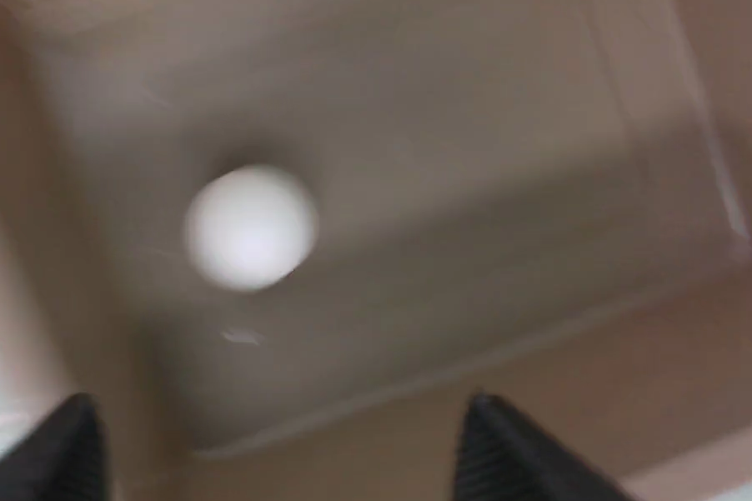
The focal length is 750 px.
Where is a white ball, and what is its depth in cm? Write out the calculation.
Pixel: (250, 216)
Edge pixels: (191, 258), (310, 198)
Apparent size = √((310 - 191)² + (258 - 198)²) = 133 px
Real size ≈ 4.9 cm
Distance from the camera = focal length · real size / apparent size = 750 · 4.9 / 133 = 27.6 cm
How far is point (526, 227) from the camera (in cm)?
29.4
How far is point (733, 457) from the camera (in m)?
0.205
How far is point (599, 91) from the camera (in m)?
0.298
